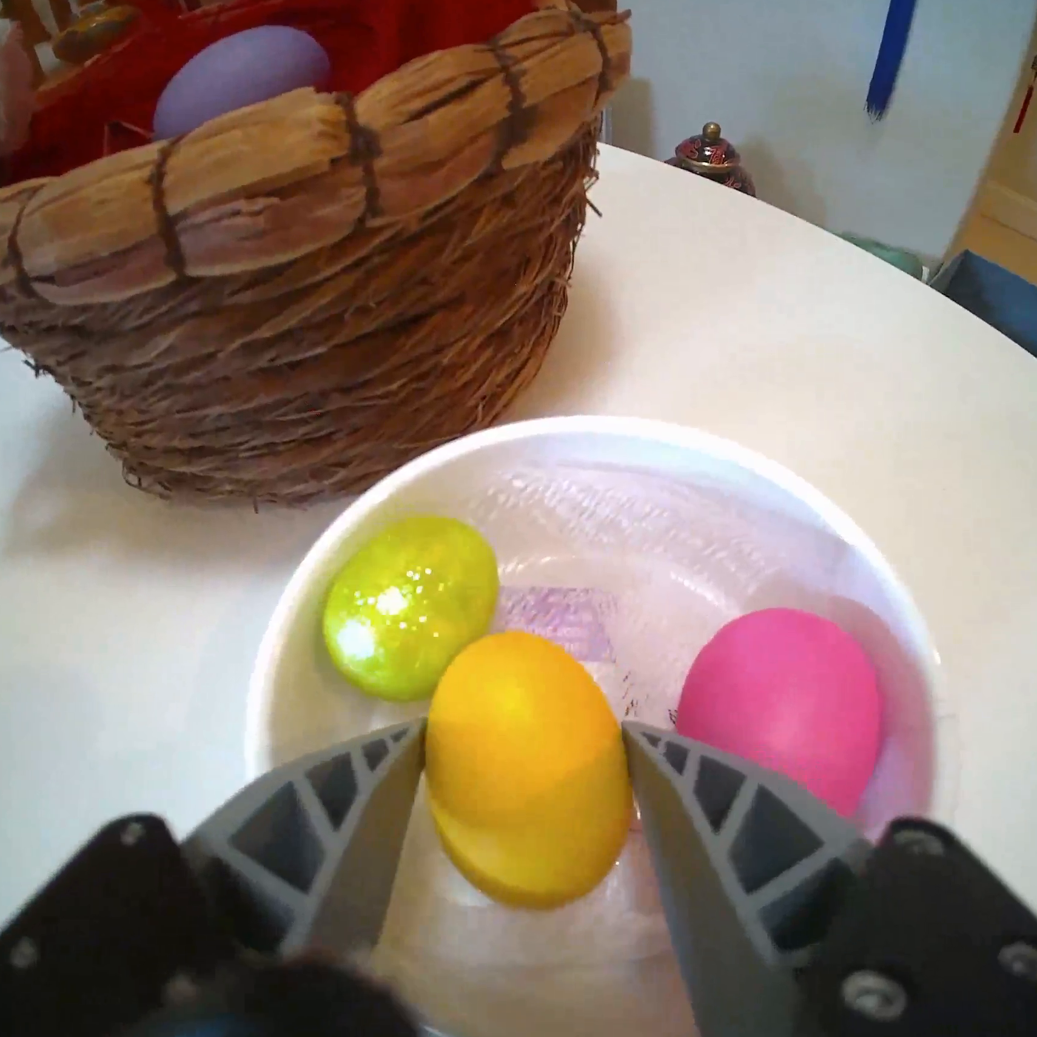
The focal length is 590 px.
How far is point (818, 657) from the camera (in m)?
0.116
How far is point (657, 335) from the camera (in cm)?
24.9
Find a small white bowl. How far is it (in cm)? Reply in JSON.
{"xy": [296, 647], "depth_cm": 12.2}
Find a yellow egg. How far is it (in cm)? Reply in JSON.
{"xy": [529, 764], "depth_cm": 10.5}
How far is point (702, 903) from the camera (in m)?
0.074
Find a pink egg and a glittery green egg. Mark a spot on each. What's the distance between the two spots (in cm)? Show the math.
Pink egg: at (778, 710), depth ≈ 10.9 cm
Glittery green egg: at (410, 618), depth ≈ 12.2 cm
Gap in the image plane ≈ 7.4 cm
Depth gap = 12.2 − 10.9 = 1.3 cm
Straight-line distance = √(gap in the image plane² + depth gap²) = √(7.4² + 1.3²) = 7.5 cm
